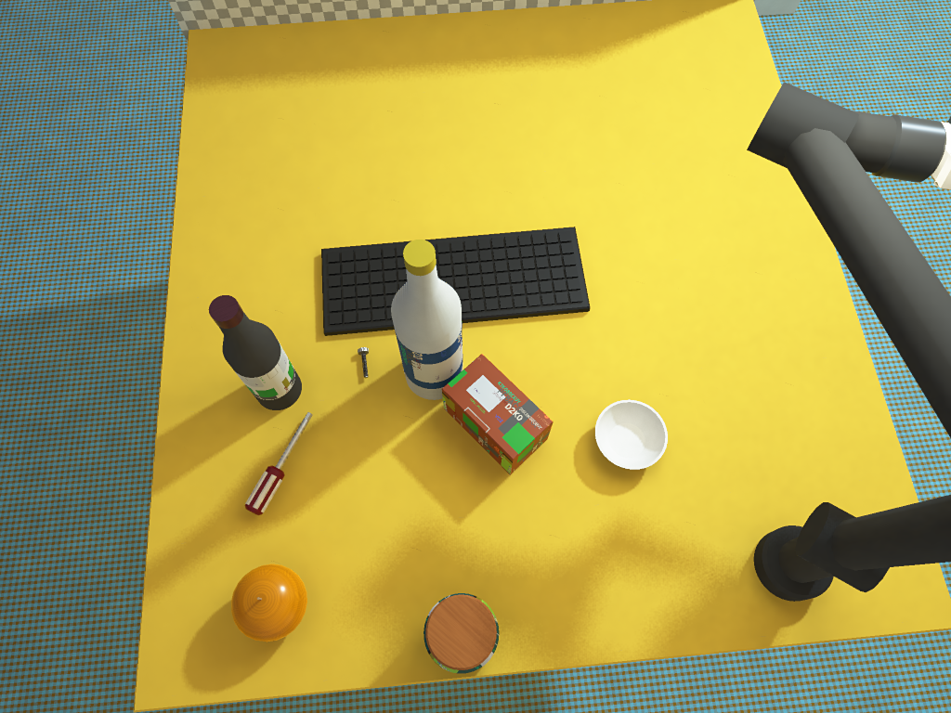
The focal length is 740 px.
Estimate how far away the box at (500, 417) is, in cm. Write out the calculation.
Physical size ≈ 12.8 cm
Edge pixels: (458, 375), (534, 451)
Size in the image = √((534 - 458)² + (451 - 375)²) = 107 px
Distance = focal length · physical size / size in the image = 740 · 12.8 / 107 = 88.5 cm
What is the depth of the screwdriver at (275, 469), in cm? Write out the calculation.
Physical size ≈ 13.7 cm
Edge pixels: (252, 511), (309, 413)
Size in the image = √((309 - 252)² + (511 - 413)²) = 113 px
Distance = focal length · physical size / size in the image = 740 · 13.7 / 113 = 89.7 cm
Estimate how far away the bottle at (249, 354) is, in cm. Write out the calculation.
Physical size ≈ 5.9 cm
Edge pixels: (232, 368), (274, 335)
Size in the image = √((274 - 232)² + (368 - 335)²) = 53 px
Distance = focal length · physical size / size in the image = 740 · 5.9 / 53 = 82.4 cm
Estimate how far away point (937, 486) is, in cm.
164.6
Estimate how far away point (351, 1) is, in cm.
118.0
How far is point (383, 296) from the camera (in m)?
0.991
